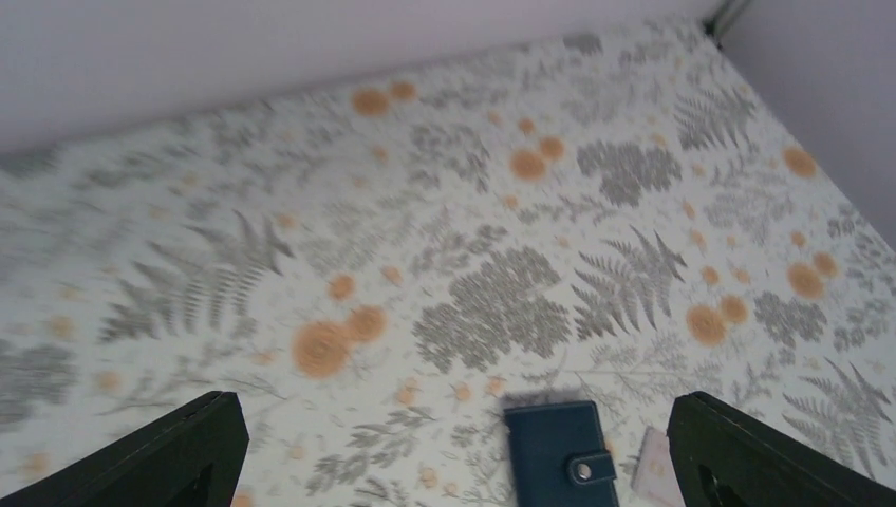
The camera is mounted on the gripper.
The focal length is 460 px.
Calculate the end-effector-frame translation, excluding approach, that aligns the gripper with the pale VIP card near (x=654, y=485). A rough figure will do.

16 cm to the right, 26 cm down.

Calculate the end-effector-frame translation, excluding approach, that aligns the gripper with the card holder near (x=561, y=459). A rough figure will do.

8 cm to the right, 22 cm down.

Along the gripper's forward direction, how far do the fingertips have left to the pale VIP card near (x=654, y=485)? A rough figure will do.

Roughly 19 cm.

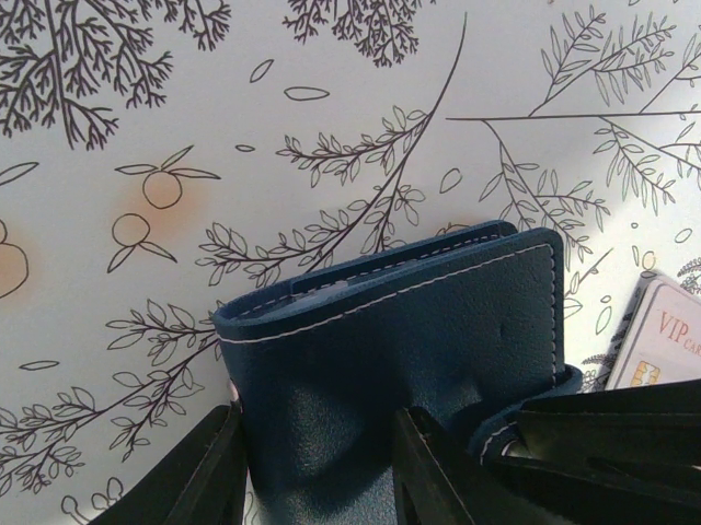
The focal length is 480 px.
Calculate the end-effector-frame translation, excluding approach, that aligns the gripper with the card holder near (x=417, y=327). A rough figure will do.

2 cm to the right, 2 cm up.

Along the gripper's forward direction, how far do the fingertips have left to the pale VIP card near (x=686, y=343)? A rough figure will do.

Roughly 5 cm.

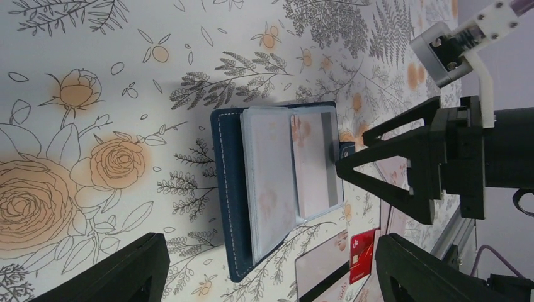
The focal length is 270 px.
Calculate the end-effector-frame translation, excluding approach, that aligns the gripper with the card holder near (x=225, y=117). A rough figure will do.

3 cm to the left, 2 cm up.

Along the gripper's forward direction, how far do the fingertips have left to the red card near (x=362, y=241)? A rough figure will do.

Roughly 17 cm.

